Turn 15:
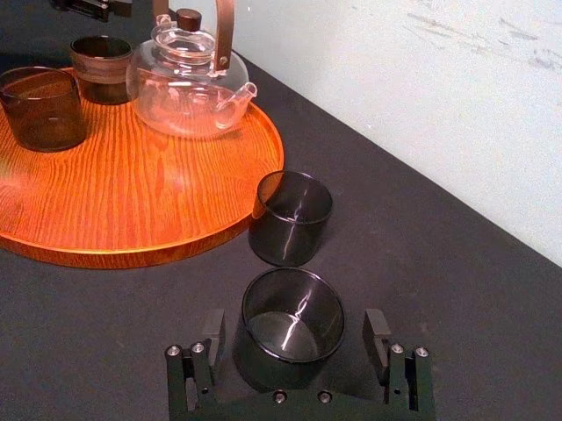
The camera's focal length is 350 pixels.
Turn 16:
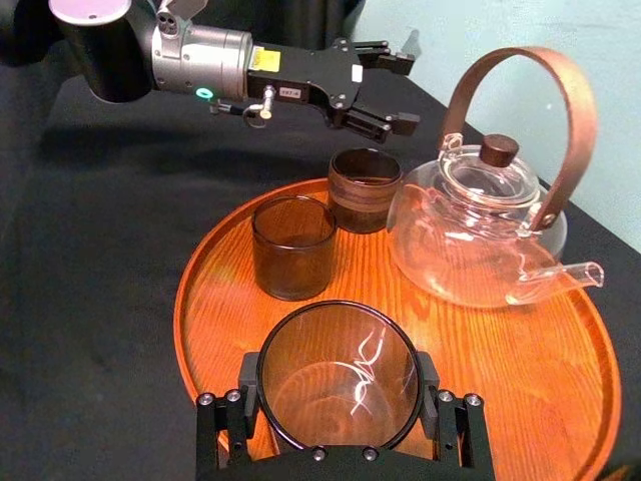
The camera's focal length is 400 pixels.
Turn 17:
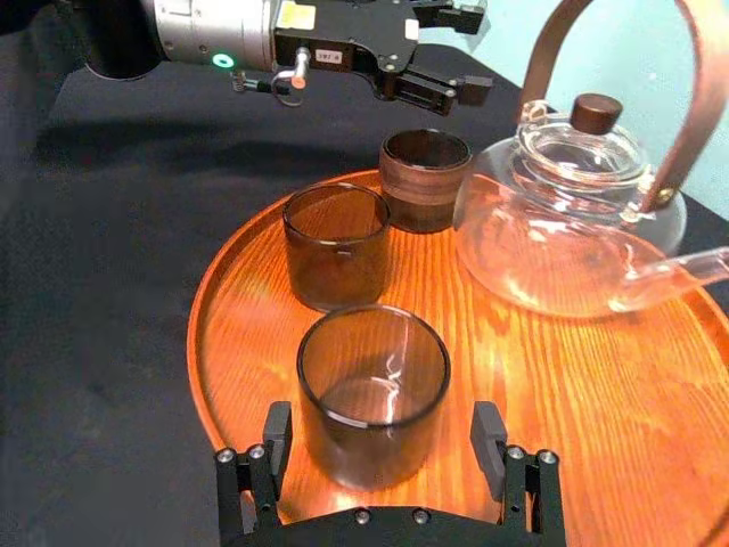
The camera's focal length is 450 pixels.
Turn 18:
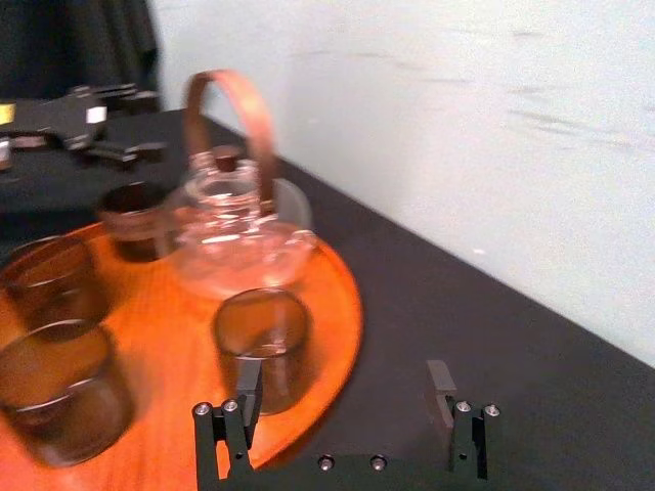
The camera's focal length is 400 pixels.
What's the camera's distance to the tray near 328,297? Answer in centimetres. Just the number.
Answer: 37.2
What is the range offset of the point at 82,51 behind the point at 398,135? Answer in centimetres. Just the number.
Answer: 43.7
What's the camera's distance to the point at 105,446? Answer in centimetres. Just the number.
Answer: 24.6
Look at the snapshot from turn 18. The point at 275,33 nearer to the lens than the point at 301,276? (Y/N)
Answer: N
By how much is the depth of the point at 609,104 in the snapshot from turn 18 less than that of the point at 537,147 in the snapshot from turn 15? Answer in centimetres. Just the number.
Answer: 6.5
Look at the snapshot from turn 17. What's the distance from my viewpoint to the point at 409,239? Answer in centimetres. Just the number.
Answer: 35.3
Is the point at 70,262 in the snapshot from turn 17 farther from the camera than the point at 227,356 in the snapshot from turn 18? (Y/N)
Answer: Y
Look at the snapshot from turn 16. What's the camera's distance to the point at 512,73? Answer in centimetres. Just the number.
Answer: 52.5
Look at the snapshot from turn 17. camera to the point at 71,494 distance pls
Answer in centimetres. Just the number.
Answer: 20.6
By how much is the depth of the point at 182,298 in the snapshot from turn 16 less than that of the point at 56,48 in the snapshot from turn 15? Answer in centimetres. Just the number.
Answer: 20.7
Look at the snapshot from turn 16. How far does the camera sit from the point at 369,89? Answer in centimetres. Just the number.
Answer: 69.0
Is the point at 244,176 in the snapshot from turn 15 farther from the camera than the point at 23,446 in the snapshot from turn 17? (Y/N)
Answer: Y
